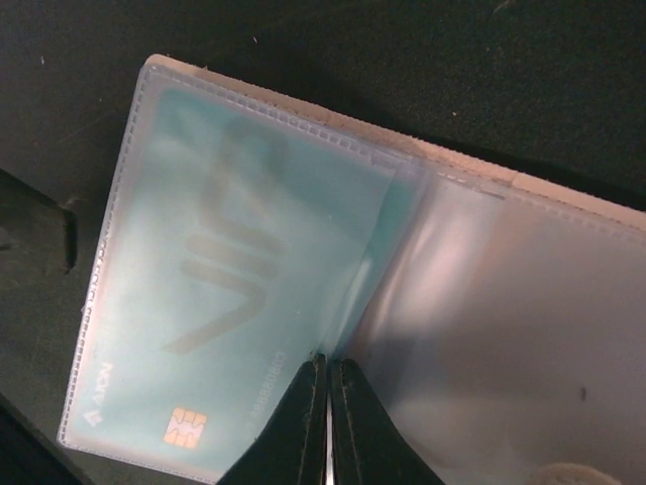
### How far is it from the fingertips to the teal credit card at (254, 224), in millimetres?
Something like 42 mm.

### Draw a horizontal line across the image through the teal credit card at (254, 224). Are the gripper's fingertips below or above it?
The gripper's fingertips appear below the teal credit card at (254, 224) in the image.

